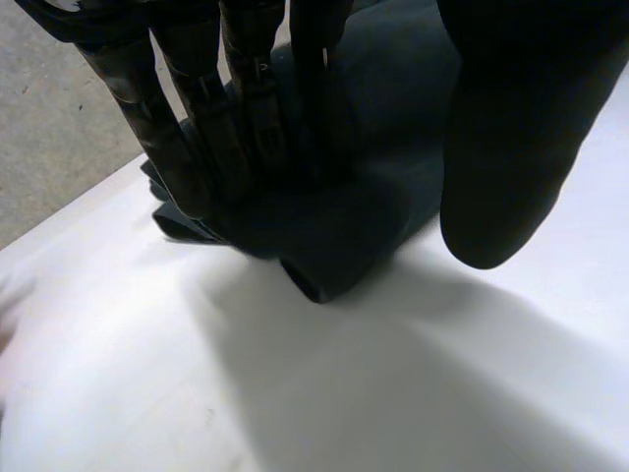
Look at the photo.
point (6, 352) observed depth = 10.3 in
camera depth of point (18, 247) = 20.5 in
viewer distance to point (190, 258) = 9.9 in
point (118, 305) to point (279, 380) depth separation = 3.7 in
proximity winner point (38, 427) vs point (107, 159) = point (38, 427)
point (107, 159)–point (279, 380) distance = 22.6 in
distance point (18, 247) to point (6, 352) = 13.0 in
